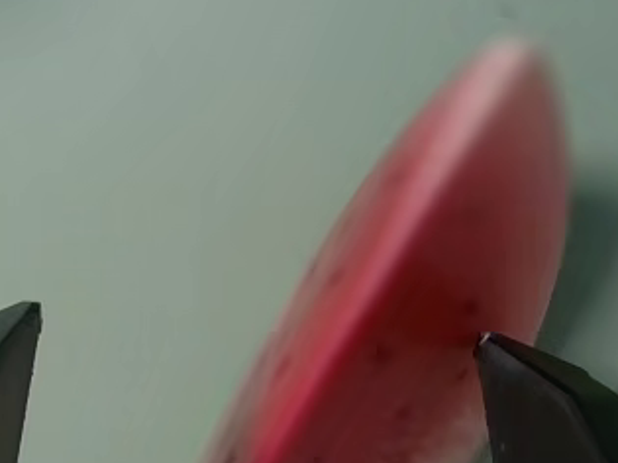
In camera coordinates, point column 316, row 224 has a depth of 171 mm.
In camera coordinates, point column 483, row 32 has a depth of 159 mm.
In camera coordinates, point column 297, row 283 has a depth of 173 mm.
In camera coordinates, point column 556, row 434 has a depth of 103 mm.
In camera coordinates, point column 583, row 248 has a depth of 163 mm.
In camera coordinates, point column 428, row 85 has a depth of 163 mm.
